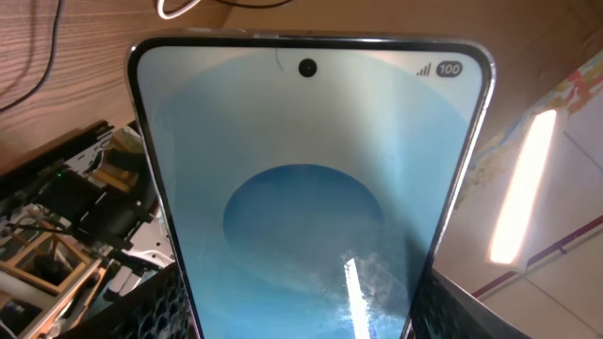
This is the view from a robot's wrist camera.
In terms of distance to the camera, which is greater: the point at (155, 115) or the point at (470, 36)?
point at (470, 36)

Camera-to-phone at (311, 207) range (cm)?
7.8

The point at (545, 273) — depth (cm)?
222.0

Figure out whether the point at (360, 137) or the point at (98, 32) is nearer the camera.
point at (360, 137)

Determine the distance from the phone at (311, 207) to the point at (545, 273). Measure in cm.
288.6

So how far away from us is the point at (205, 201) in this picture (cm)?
7.8

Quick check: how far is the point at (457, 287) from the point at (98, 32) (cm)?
45.4

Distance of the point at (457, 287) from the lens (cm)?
7.4

